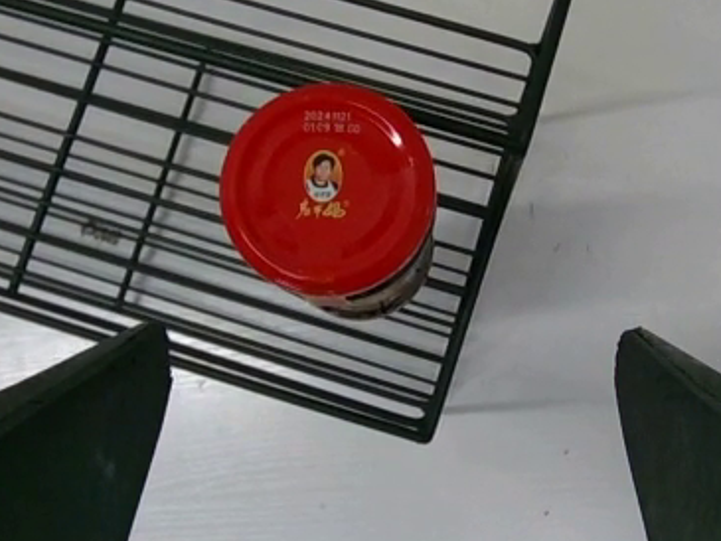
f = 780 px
<question>Would you say the red lid at pixel [328, 176] is less than 5.1 cm from the gripper's fingertips? Return a boolean.</question>
<answer>False</answer>
